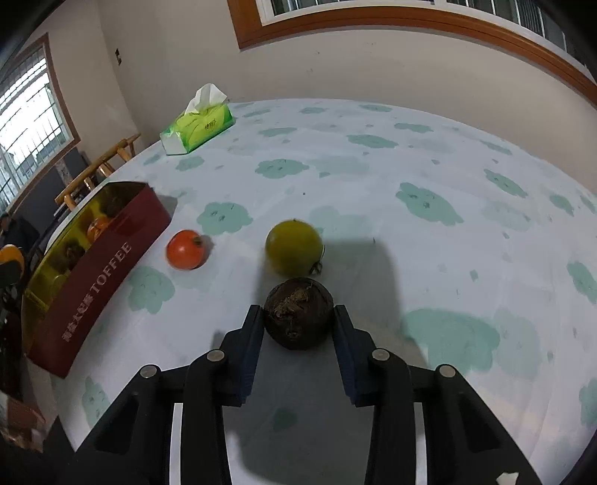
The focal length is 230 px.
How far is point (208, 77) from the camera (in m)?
0.857
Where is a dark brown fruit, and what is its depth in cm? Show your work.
Position in the image: (299, 307)
Edges: (298, 277), (298, 349)
Span in pixels = 349 - 277 = 72 px
True span ≈ 3.7 cm
Distance from the camera = focal length × true span / span in pixels = 230 × 3.7 / 72 = 11.8 cm
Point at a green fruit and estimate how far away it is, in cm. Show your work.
Position in the image: (293, 244)
Edges: (266, 252), (322, 244)
Span in pixels = √((322 - 266)² + (252 - 244)²) = 57 px
True span ≈ 3.5 cm
Distance from the camera = focal length × true span / span in pixels = 230 × 3.5 / 57 = 14.1 cm
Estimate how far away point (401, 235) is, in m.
0.159
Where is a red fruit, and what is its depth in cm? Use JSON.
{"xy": [185, 250], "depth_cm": 15.6}
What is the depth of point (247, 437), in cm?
8.9
